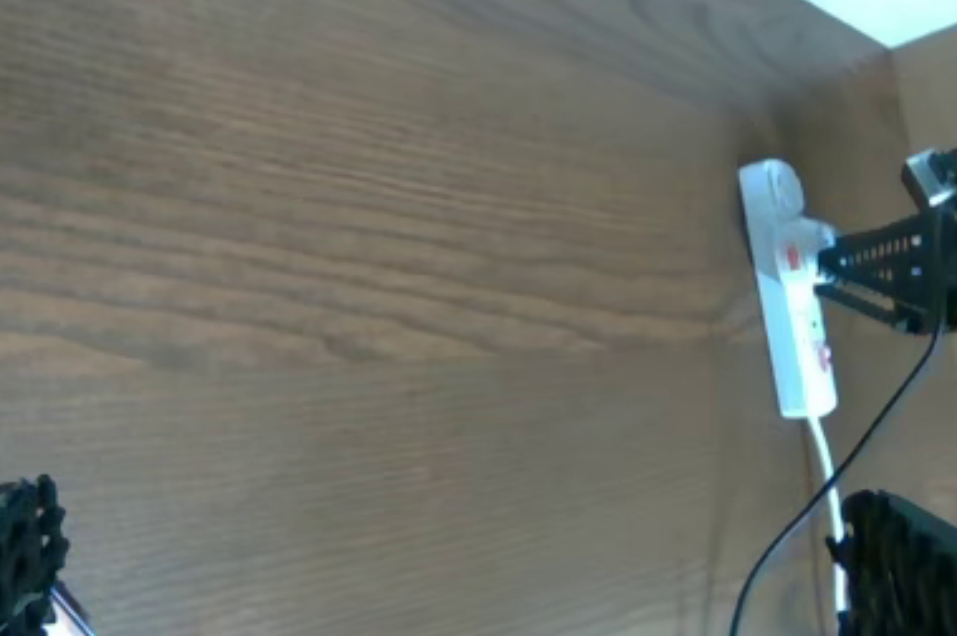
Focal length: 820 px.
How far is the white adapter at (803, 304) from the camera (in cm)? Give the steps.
True size ≈ 20.2 cm
Edge pixels: (779, 163), (822, 414)
Apparent size = √((822 − 779)² + (414 − 163)²) = 255 px
Depth = focal length × true size / apparent size = 820 × 20.2 / 255 = 65.0 cm
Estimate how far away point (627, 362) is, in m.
0.528
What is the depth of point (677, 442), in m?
0.547
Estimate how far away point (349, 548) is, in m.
0.361
